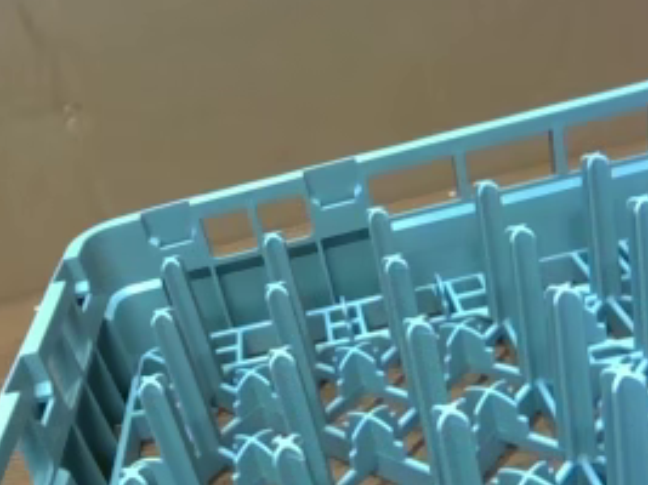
[request] How far away from the viewer does the surface at (x=607, y=173) sit? (Unit: inches) Tell me briefly.
[reply] About 16.6 in from the camera.
[request] Compute the depth of the surface at (x=71, y=219) in camera coordinates. (Unit: inches) Answer in a sentence.
[reply] The depth is 24.2 in.
[request] In the actual world, the surface at (x=103, y=471) is how far from the surface at (x=607, y=173)? (Unit: inches) Answer in a sentence.
[reply] I'd say 11.6 in.
